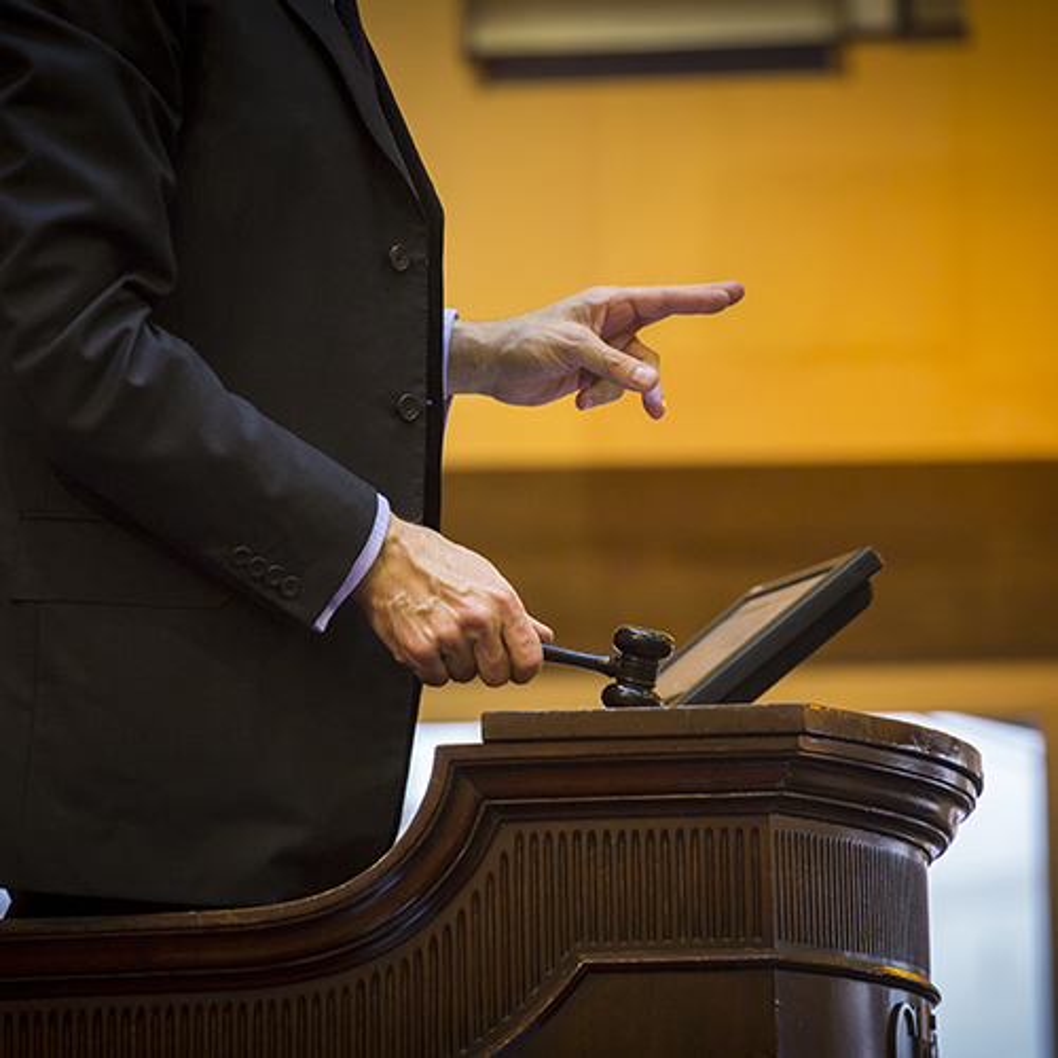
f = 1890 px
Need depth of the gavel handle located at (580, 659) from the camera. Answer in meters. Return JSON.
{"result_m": 1.293}
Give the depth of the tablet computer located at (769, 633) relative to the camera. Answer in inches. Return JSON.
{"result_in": 50.9}
